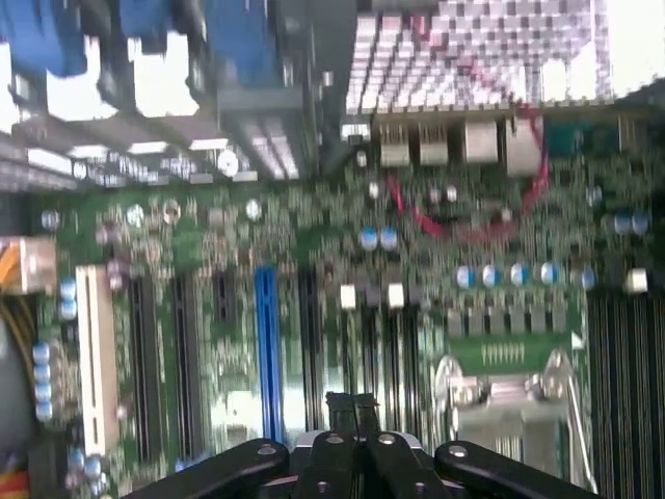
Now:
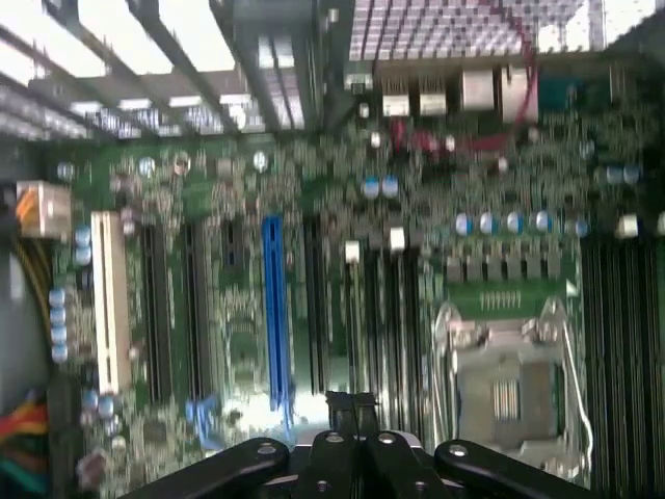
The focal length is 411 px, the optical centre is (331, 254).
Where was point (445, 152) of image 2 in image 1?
[446, 201]
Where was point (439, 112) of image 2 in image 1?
[440, 162]
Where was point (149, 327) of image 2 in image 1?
[137, 382]
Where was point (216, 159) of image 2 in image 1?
[207, 207]
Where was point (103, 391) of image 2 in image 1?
[89, 452]
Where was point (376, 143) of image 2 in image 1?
[374, 193]
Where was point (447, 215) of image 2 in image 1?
[448, 266]
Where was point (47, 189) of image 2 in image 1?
[29, 244]
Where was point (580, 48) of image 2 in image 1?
[588, 102]
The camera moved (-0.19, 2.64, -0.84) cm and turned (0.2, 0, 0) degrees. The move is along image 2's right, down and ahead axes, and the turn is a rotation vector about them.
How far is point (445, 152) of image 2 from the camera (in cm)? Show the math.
In image 1: (446, 201)
Lens distortion: small
Without the rotation = (446, 201) rotated by (-0.2, 0, 0) degrees = (446, 202)
Shift in y = 202 - 152 = 50 px
Pixels from centre = 202 - 254 = -52 px
Depth = (focal length * move down - pixels from centre * move ahead) / shift = (411 * 2.64 - (-52) * (-0.84)) / 50 = (1085.04 - 43.68) / 50 = 1041.36 / 50 = 20.8 cm
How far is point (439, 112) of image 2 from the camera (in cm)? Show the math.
In image 1: (440, 162)
Lens distortion: small
Without the rotation = (440, 162) rotated by (-0.2, 0, 0) degrees = (440, 164)
Shift in y = 164 - 112 = 52 px
Pixels from centre = 164 - 254 = -90 px
Depth = (focal length * move down - pixels from centre * move ahead) / shift = (411 * 2.64 - (-90) * (-0.84)) / 52 = (1085.04 - 75.6) / 52 = 1009.44 / 52 = 19.4 cm
